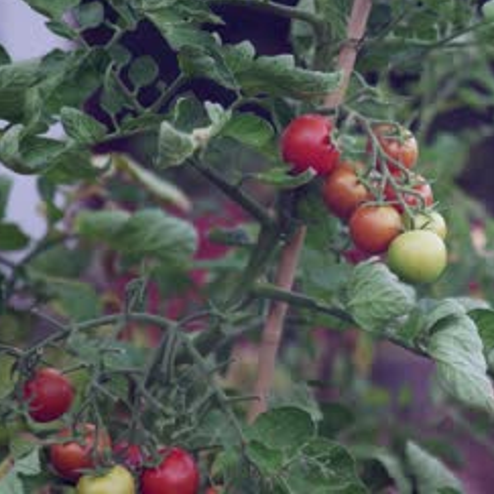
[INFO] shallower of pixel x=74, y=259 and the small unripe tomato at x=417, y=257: small unripe tomato at x=417, y=257
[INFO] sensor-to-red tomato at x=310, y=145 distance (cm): 84.9
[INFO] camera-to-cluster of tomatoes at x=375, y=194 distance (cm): 84.7
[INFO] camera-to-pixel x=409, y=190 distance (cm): 84.3
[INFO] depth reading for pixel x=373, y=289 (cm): 81.0
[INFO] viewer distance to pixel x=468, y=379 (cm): 76.8
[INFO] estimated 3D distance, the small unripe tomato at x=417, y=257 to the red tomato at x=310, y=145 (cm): 8.3
